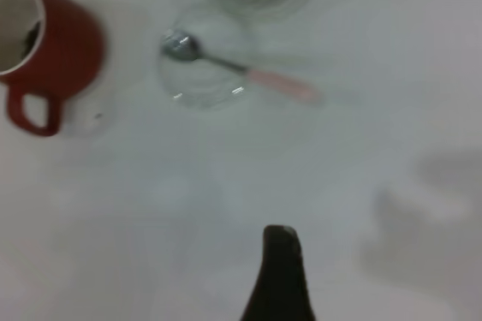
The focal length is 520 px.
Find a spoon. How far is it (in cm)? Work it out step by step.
Location: (181, 46)
Endpoints: (163, 39), (311, 101)
Apparent size = √((311 − 163)² + (101 − 39)²) = 160 px
Actual size ≈ 13.9 cm
Distance = focal length × actual size / apparent size = 520 × 13.9 / 160 = 45.2 cm
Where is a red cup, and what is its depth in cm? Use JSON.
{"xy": [50, 36], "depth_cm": 39.0}
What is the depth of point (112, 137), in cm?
46.1
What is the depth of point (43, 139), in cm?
48.4
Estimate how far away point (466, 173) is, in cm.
36.8
